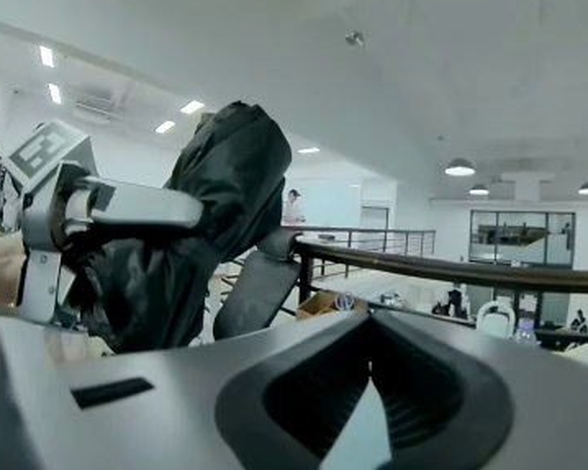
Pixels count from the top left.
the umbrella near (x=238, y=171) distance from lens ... 0.7 ft
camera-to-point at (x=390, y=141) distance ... 13.5 ft
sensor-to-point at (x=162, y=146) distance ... 18.9 ft
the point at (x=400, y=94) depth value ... 11.2 ft
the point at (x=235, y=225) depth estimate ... 0.7 ft
